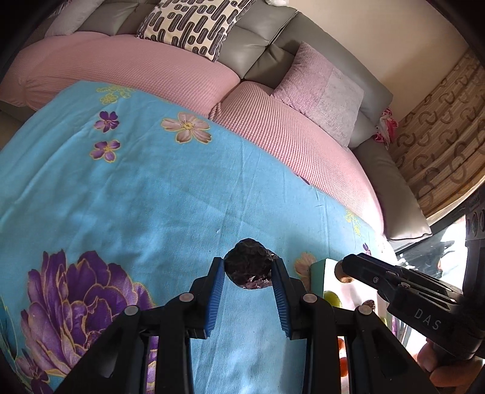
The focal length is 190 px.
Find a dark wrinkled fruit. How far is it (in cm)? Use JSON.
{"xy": [248, 262], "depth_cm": 11.8}
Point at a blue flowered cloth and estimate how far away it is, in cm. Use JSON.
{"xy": [123, 192], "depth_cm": 17.3}
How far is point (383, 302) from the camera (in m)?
0.328
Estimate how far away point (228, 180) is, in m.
0.263
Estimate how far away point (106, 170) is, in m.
0.169
